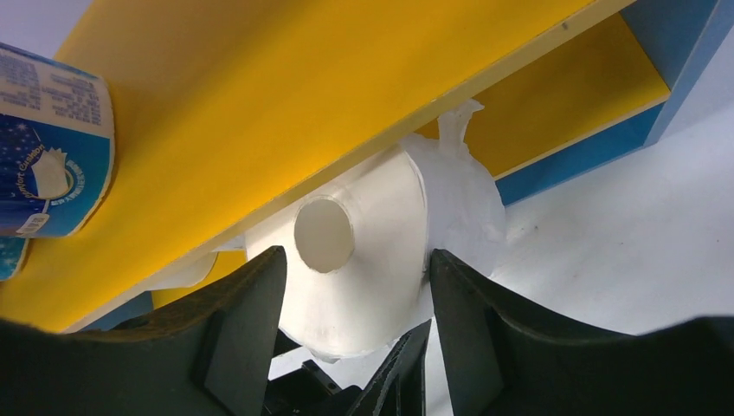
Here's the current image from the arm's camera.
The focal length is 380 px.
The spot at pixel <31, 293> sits 27 centimetres from the camera.
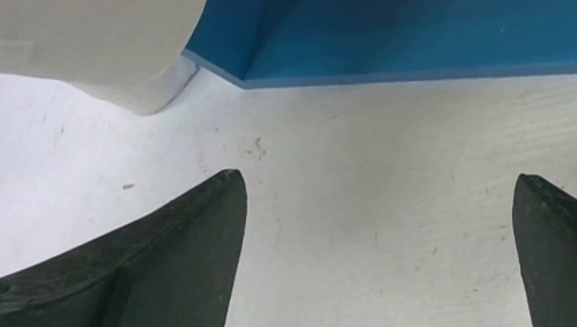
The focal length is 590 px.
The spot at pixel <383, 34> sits 34 centimetres from the camera.
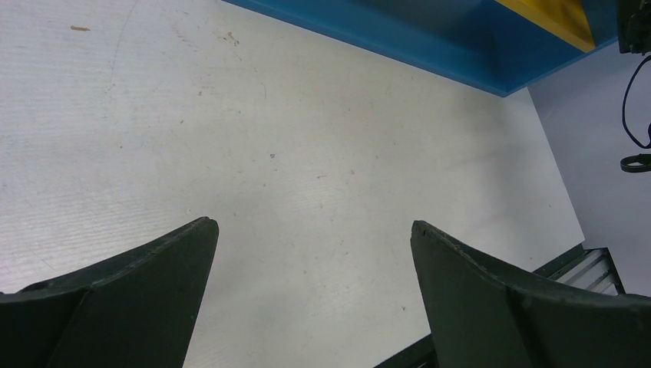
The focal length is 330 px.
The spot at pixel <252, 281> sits 28 centimetres from the camera.
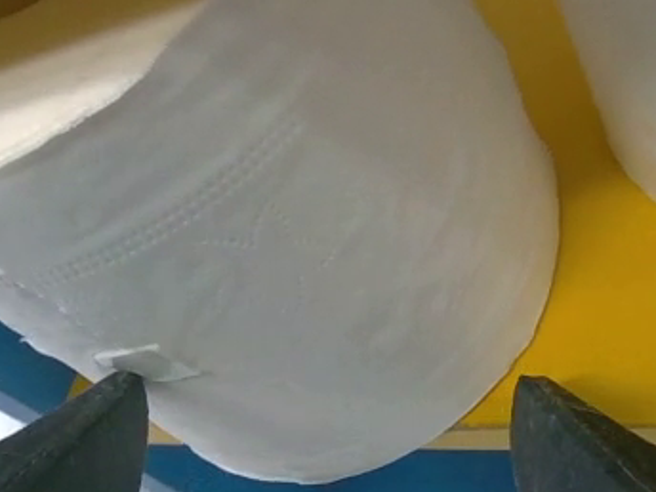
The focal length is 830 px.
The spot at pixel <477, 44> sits 14 centimetres from the camera.
